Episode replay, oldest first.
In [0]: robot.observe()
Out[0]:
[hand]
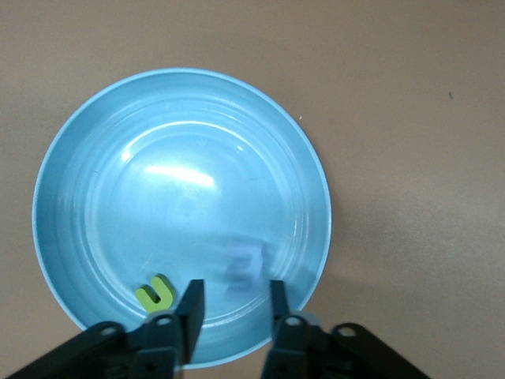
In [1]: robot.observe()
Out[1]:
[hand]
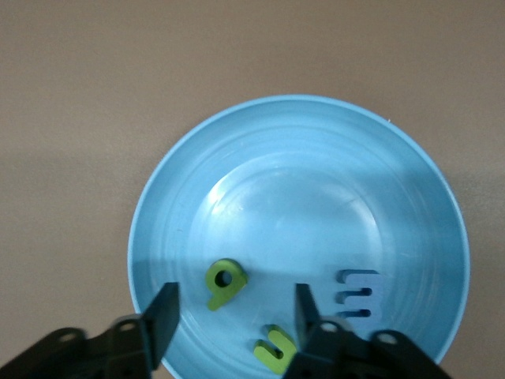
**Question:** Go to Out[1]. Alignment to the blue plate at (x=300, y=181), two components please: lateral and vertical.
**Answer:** 0.039 m right; 0.066 m up.

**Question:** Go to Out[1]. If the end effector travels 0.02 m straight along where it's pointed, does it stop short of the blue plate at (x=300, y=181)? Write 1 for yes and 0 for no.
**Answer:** 1

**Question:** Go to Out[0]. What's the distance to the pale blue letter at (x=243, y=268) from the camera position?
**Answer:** ~0.221 m.

